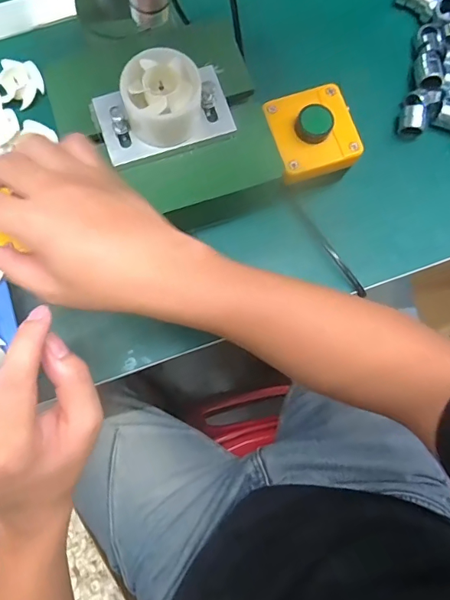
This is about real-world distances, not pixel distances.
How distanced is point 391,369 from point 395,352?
1.1 cm

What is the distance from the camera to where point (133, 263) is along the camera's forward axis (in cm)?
25.5

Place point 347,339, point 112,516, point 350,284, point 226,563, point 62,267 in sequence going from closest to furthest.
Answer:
point 62,267 < point 347,339 < point 350,284 < point 226,563 < point 112,516

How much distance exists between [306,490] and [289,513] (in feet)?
0.098

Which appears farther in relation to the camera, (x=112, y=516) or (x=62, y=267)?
(x=112, y=516)

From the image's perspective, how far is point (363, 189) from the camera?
425mm

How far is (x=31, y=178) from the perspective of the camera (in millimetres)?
249

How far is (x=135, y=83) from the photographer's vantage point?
0.966ft

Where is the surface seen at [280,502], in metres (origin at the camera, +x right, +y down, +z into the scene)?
(0.057, 0.214, 0.477)

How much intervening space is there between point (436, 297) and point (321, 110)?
36.09 inches

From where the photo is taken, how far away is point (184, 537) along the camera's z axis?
48.6 cm

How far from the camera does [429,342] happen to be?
305mm

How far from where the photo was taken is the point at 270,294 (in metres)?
0.286

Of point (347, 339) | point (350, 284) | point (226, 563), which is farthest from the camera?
point (226, 563)

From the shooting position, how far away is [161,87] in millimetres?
299

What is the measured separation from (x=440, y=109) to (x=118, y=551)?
0.570 metres

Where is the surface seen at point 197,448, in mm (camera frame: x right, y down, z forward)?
(-37, 187, 562)

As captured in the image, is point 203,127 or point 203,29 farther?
point 203,29

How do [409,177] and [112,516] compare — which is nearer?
[409,177]

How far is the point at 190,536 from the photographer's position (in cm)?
48.6

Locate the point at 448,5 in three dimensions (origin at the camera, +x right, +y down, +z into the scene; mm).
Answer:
(209, -276, 413)

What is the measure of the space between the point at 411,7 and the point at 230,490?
0.535m

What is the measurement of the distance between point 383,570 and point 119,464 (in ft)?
0.956
